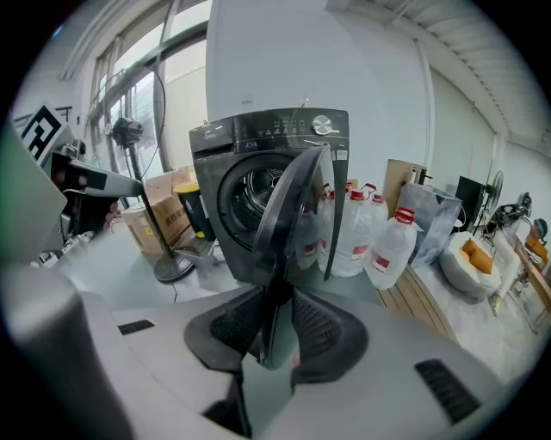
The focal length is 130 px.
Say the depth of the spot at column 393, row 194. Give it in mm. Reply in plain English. The spot at column 393, row 194 appears at a camera distance of 1163 mm.
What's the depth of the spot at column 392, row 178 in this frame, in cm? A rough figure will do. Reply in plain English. The spot at column 392, row 178 is at a depth of 110 cm.
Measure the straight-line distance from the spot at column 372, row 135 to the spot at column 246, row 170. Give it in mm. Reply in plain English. A string stretched from the spot at column 372, row 135 to the spot at column 246, row 170 would measure 1294 mm.
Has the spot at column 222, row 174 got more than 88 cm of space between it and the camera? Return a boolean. false
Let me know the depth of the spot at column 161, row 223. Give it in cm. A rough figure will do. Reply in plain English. From the lens, the spot at column 161, row 223 is about 101 cm away.
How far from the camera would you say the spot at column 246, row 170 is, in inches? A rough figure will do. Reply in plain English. From the viewpoint of this photo, the spot at column 246, row 170 is 18 in away.
